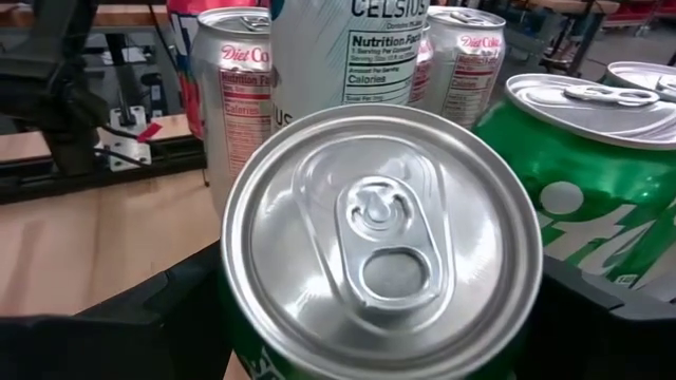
Q: Which is nearer to us in this shot, point (554, 278) or point (146, 58)?
A: Point (554, 278), I think.
Q: Which is nearer to us in this shot, point (141, 167) or point (432, 40)?
A: Point (432, 40), I think.
Q: Estimate the camera's range to point (34, 57). (in millimetres)
A: Close to 366 mm.
Q: depth of point (38, 79)
(in millimetres)
A: About 361 mm.
Q: From the camera, how far is point (40, 108)? (in millimetres)
A: Point (40, 108) sits about 373 mm away.
Q: Measure point (141, 167) to point (34, 57), straight line. (in millimetres)
A: Straight line: 163 mm.
